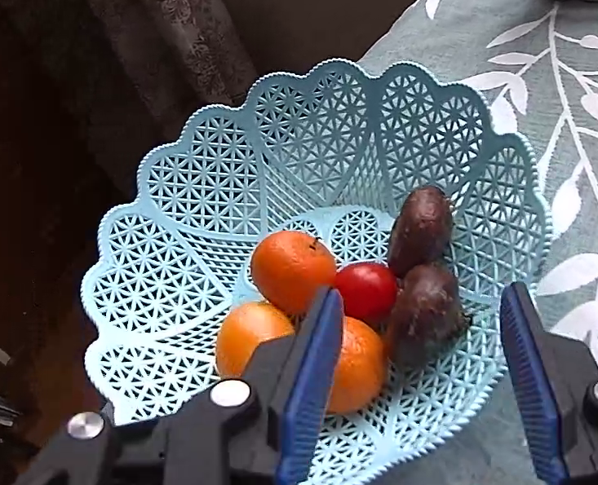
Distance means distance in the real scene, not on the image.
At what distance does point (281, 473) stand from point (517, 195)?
15.6cm

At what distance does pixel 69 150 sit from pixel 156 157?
153.4 cm

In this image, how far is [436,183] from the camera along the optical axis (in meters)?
0.240

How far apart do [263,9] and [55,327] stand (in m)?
1.429

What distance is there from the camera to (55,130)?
5.058 ft

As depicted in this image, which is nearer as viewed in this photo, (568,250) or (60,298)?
(568,250)

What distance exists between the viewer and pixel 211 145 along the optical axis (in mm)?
283

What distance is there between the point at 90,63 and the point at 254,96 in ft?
3.871

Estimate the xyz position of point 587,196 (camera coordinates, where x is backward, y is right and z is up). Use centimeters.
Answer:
(-20.9, 13.6, 2.0)

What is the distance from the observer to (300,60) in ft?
3.172

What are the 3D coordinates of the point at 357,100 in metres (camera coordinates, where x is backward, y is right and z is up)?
(-0.262, 0.031, 0.076)

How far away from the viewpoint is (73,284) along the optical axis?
68.97 inches

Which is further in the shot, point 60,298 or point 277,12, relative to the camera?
point 60,298

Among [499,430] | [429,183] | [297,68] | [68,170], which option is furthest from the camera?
[68,170]

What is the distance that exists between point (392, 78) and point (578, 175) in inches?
4.24

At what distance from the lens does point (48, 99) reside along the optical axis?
4.890ft

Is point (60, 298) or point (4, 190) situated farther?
point (60, 298)

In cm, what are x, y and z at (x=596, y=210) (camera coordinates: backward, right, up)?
(-20.2, 13.6, 1.2)

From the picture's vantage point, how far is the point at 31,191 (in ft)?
5.099

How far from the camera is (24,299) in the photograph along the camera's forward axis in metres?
1.632

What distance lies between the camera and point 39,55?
130.1 cm

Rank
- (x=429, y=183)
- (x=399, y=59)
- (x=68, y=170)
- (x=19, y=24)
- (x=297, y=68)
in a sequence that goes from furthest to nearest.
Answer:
1. (x=68, y=170)
2. (x=19, y=24)
3. (x=297, y=68)
4. (x=399, y=59)
5. (x=429, y=183)

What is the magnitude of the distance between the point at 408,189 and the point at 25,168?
5.321 feet
